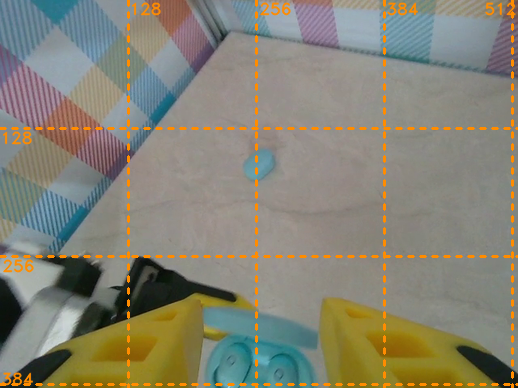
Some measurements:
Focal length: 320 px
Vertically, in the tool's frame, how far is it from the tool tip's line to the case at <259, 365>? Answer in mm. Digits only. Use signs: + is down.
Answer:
74
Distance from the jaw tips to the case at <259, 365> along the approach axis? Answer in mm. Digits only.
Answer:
37
